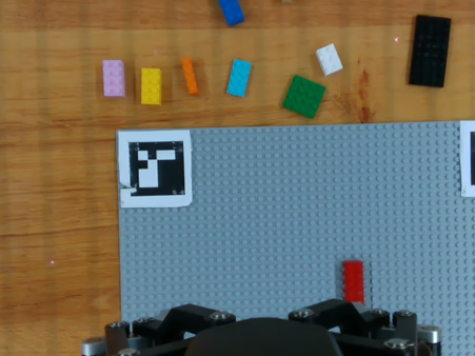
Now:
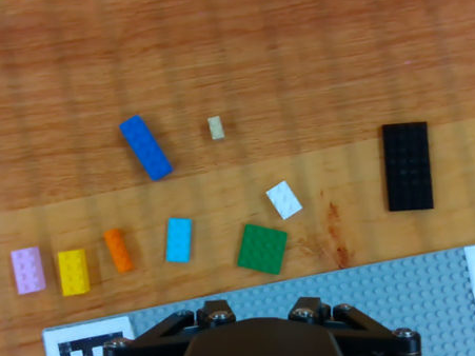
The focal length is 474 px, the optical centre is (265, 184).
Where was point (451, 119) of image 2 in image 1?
[469, 21]
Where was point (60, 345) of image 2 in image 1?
[130, 144]
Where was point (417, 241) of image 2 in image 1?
[425, 111]
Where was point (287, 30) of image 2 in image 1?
out of view
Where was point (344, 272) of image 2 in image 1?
[365, 126]
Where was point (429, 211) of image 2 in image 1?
[439, 89]
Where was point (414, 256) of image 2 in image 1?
[420, 122]
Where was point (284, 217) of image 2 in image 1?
[326, 74]
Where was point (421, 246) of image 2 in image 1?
[427, 116]
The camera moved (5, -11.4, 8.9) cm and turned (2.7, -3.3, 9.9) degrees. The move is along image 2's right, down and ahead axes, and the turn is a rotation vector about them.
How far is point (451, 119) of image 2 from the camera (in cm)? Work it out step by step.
Same point in image 1: (469, 21)
Lens distortion: small
Without the rotation = (469, 21) rotated by (-2.7, 3.3, -9.9) degrees = (469, 7)
Parallax in y = 7 − 119 = -112 px
Pixels from centre = 7 − 184 = -177 px
Depth = (focal length × move down − pixels from centre × move ahead) / parallax = (474 × (-11.4) − (-177) × 8.9) / (-112) = (-5403.6 − (-1575.3)) / (-112) = -3828.3 / (-112) = 34.2 cm
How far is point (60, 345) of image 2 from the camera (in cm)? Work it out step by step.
Same point in image 1: (130, 144)
Lens distortion: small
Without the rotation = (130, 144) rotated by (-2.7, 3.3, -9.9) degrees = (156, 188)
Parallax in y = 188 − 345 = -157 px
Pixels from centre = 188 − 184 = 4 px
Depth = (focal length × move down − pixels from centre × move ahead) / parallax = (474 × (-11.4) − 4 × 8.9) / (-157) = (-5403.6 − 35.6) / (-157) = -5439.2 / (-157) = 34.6 cm
